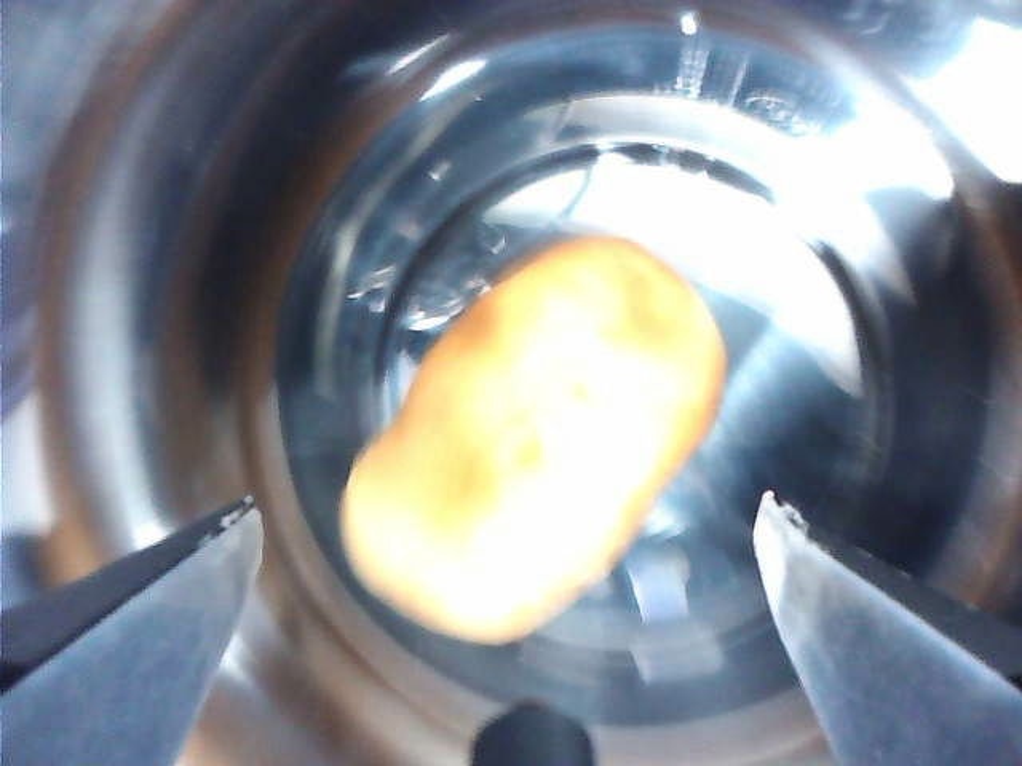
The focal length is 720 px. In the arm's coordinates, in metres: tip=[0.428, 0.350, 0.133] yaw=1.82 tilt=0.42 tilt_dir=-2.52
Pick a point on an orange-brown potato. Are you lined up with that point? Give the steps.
Orange-brown potato: pixel (535, 433)
Where the gripper would land: (532, 548)
Error right in the picture ≈ 0.000 m
Error up in the picture ≈ 0.021 m
Picture right, in the arm's axes = (cos(yaw), sin(yaw)) = (cos(1.82), sin(1.82)) = (-0.247, 0.969)
Picture up, in the arm's axes = (-sin(yaw), cos(yaw)) = (-0.969, -0.247)
Move = error right * picture right + error up * picture up = 0.000 * (-0.247, 0.969) + 0.021 * (-0.969, -0.247) = (-0.020, -0.005) m
Goal = tip + move = (0.428, 0.350) + (-0.020, -0.005) = (0.408, 0.345) m
Distance to move = sqrt((-0.020)^2 + (-0.005)^2) = 0.021 m
Lined up (within 0.02 m)? 0.021 >= 0.02, so no
